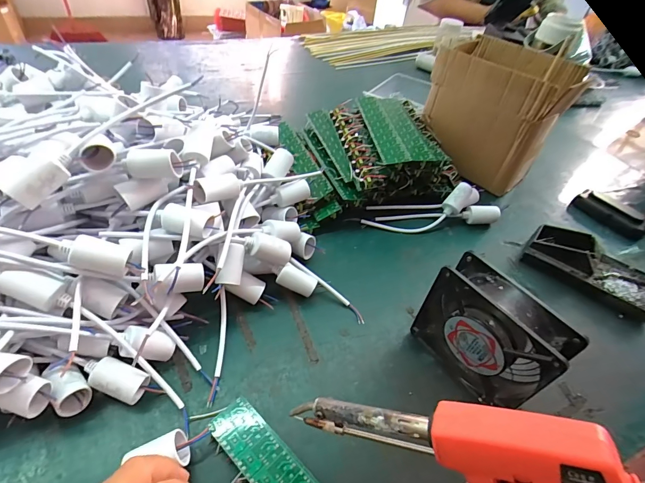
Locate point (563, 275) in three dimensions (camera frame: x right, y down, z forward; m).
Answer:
(0.321, 0.045, 0.470)

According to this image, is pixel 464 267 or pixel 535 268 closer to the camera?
pixel 464 267

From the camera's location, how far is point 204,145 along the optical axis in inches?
15.17

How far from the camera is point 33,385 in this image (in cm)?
28.2

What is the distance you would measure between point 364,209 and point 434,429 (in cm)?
38.5

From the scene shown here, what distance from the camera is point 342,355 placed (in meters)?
0.38

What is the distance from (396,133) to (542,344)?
1.196 feet

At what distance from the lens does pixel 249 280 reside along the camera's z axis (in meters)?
0.41

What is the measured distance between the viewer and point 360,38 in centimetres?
113.8

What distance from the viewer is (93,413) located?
31.6cm

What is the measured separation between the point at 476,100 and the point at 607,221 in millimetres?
278

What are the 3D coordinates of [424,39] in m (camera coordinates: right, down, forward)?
(0.333, -0.659, 1.151)

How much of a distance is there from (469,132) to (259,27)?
227.6 centimetres

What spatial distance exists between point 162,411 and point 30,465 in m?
0.10

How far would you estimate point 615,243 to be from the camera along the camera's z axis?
1.744 ft

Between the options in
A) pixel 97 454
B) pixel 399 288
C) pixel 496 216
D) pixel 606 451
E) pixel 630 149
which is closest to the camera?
pixel 606 451

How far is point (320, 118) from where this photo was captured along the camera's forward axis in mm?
619

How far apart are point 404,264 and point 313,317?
15.7 cm

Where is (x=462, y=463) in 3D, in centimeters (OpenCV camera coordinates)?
(7.5, 11.9, 18.8)

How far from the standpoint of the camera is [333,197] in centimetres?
50.7

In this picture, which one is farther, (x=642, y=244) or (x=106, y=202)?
(x=642, y=244)

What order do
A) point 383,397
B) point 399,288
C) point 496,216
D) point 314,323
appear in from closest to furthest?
point 383,397
point 314,323
point 399,288
point 496,216
